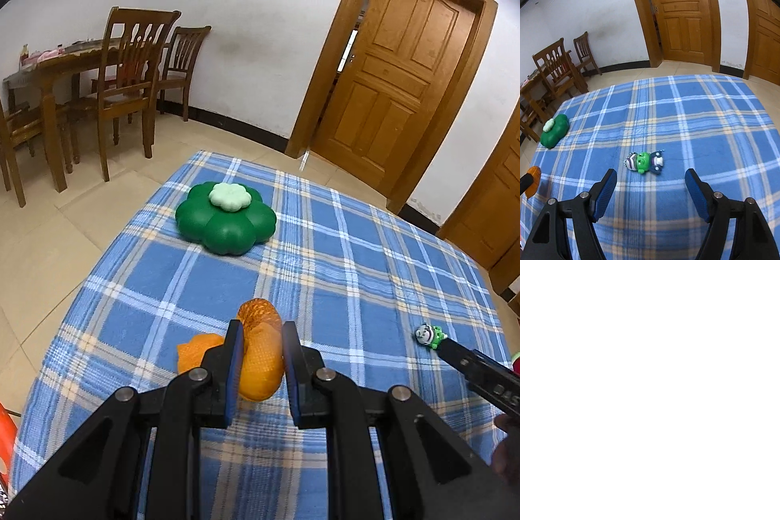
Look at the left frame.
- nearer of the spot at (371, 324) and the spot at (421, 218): The spot at (371, 324)
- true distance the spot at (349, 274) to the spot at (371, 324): 0.059 m
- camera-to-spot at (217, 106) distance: 1.773 m
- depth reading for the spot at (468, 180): 1.187 m
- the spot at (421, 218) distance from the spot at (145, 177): 1.885 m
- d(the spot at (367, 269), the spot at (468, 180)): 1.715 m
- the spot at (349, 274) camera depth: 0.242 m
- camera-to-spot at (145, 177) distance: 1.223 m
